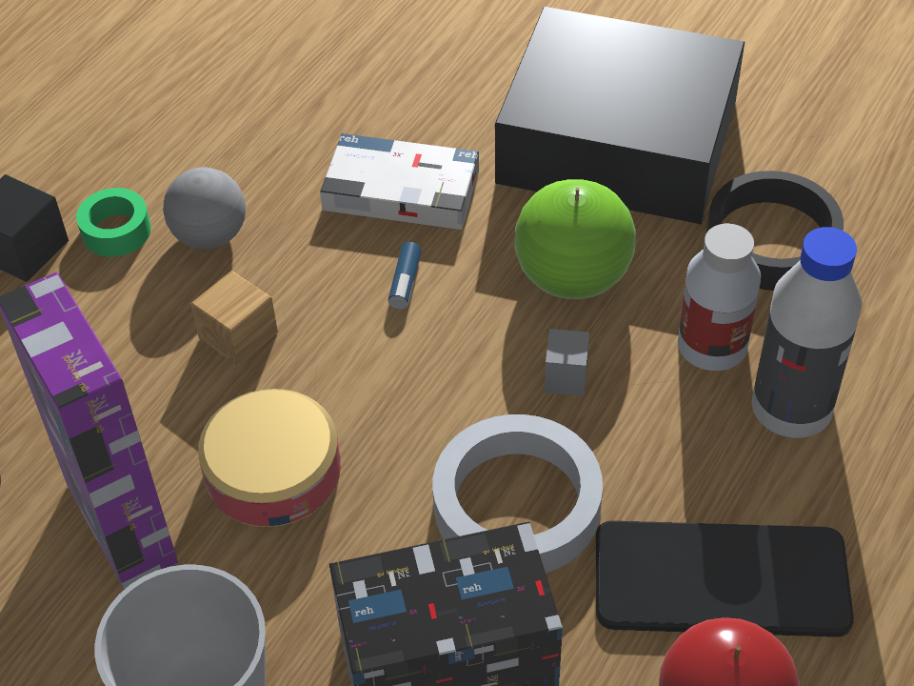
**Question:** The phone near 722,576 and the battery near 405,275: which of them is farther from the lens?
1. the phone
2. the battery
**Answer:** 2.

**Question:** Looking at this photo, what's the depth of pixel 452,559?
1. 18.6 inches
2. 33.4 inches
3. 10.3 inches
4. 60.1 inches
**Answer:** 2.

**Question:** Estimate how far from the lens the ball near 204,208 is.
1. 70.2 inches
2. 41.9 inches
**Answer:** 2.

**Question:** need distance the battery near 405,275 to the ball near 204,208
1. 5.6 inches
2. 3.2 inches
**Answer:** 1.

